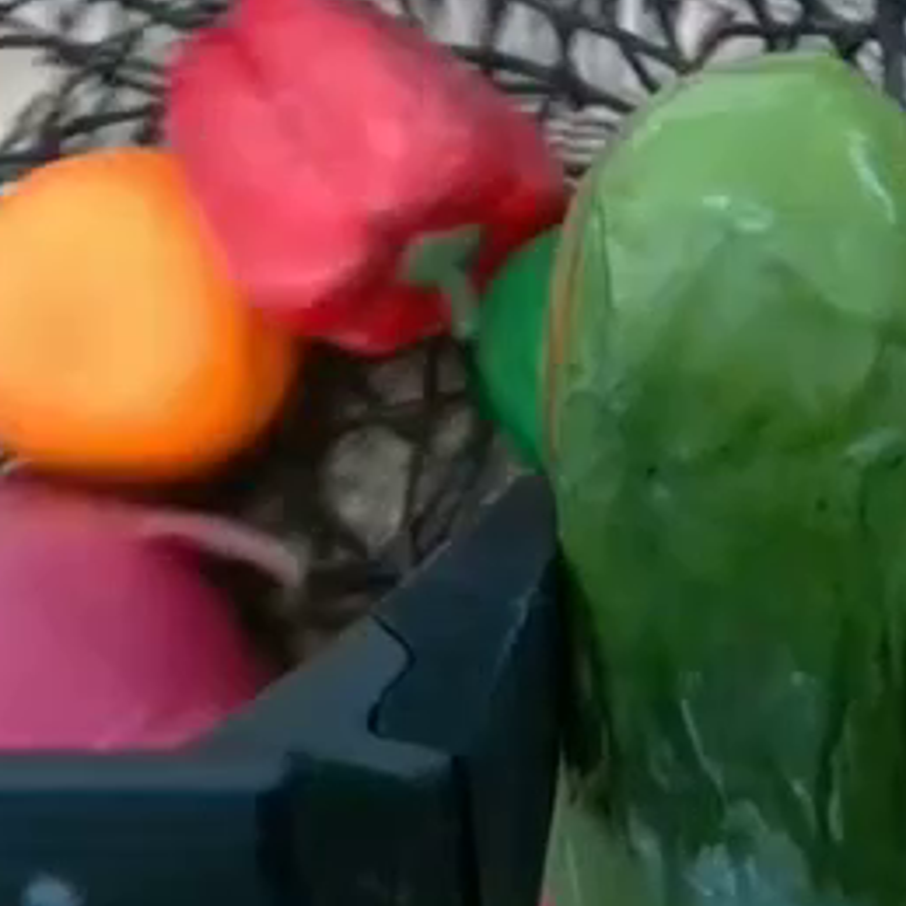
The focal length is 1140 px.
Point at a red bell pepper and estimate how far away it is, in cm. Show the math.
Location: (369, 166)
Opposite edges: (186, 43), (482, 282)
Size in pixels = √((482 − 186)² + (282 − 43)²) = 380 px
True size ≈ 8.3 cm
Distance from the camera = focal length × true size ÷ size in pixels = 1140 × 8.3 ÷ 380 = 24.9 cm
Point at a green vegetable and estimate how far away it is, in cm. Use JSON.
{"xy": [750, 292], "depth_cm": 7.9}
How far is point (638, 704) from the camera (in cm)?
8.6
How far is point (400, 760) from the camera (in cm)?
5.8
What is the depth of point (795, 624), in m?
0.083
